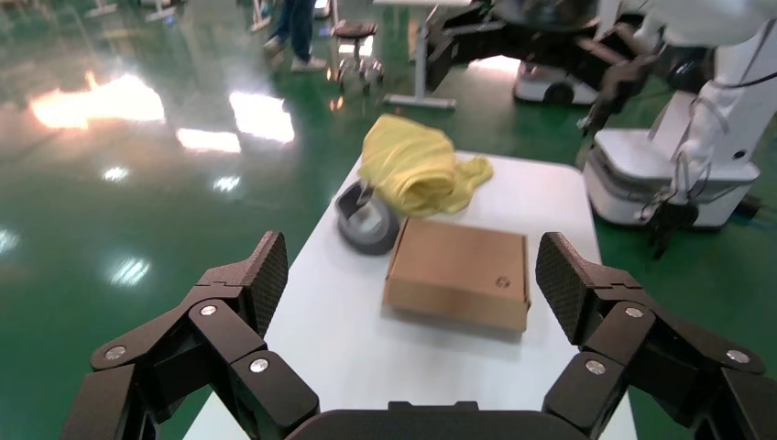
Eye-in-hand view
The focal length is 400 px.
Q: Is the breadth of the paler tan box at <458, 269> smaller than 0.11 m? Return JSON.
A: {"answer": false}
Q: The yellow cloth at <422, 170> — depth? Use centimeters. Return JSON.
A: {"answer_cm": 92.0}
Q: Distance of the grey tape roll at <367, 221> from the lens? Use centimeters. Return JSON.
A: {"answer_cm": 80.9}
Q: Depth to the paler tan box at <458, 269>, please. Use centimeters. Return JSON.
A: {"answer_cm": 69.0}
